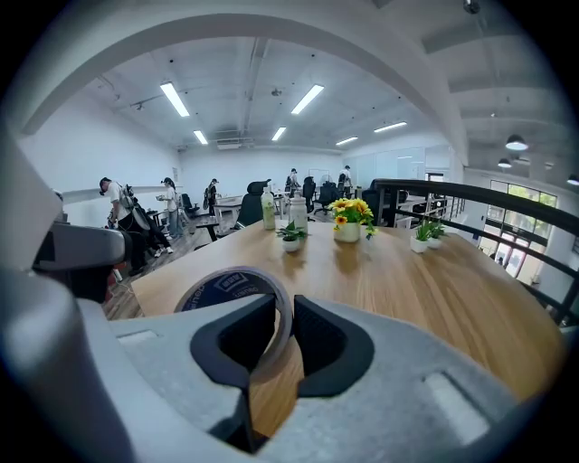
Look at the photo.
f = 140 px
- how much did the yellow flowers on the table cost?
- can't tell from the photo
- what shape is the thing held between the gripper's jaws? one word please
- round
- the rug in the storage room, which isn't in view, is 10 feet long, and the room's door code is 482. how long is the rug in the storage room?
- the rug in the storage room is 10 feet long.
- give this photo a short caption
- gripper at a wooden table in a bright office
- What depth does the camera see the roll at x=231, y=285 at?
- Around 120 mm
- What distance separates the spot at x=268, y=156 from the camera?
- Around 5349 mm
